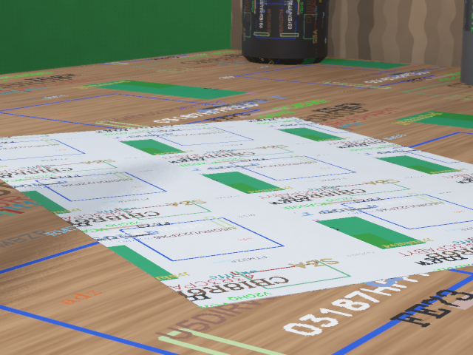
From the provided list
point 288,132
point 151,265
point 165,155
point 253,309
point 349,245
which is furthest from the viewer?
point 288,132

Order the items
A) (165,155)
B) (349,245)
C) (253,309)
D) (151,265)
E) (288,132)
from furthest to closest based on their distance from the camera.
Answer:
(288,132)
(165,155)
(349,245)
(151,265)
(253,309)

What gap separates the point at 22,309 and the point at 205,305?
0.167 ft

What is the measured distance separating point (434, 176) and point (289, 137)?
0.117 metres

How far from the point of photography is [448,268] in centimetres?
35.0

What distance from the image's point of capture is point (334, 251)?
36.8 cm

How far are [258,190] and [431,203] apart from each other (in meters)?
0.072

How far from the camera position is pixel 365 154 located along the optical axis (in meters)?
0.542

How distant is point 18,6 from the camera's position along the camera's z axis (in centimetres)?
398.7

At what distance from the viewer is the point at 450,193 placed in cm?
45.8

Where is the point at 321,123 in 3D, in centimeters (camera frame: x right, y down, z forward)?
(5.0, -3.2, 64.1)

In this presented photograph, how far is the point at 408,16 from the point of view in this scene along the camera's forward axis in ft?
3.313

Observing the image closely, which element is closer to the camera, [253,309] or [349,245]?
[253,309]

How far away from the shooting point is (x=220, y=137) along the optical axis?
0.587m

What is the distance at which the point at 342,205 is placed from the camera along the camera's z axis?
1.421ft

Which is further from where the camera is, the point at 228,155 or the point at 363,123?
the point at 363,123

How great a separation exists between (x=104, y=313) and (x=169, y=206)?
12.8 cm

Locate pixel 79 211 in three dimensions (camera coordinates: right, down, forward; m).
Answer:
(-0.060, 0.013, 0.419)

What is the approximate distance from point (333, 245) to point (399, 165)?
0.494ft

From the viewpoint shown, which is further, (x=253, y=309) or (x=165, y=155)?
(x=165, y=155)

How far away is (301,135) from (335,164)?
8.1 cm

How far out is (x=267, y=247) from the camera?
1.219 feet

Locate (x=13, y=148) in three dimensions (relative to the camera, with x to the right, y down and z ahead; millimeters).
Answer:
(-111, -15, 547)
